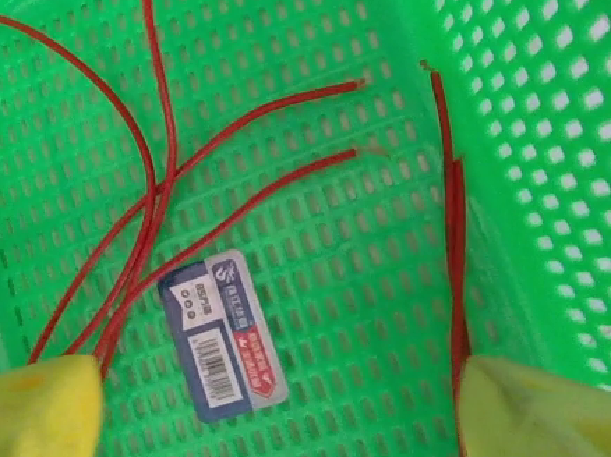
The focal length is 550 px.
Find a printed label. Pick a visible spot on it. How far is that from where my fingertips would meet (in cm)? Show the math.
Where the fingertips would meet: at (281, 383), depth ~ 9.4 cm
Printed label: at (225, 330), depth ~ 19.2 cm
Forward = object depth - fingertip depth = 19.2 - 9.4 = 9.8 cm
Right of the fingertips ~ -1.8 cm
Down from the fingertips ~ 1.6 cm
Distance = sqrt(forward**2 + right**2 + down**2) = sqrt(9.8**2 + (-1.8)**2 + 1.6**2) = 10.1 cm
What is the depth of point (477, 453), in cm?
8.7
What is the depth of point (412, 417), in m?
0.176
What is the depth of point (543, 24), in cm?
12.1
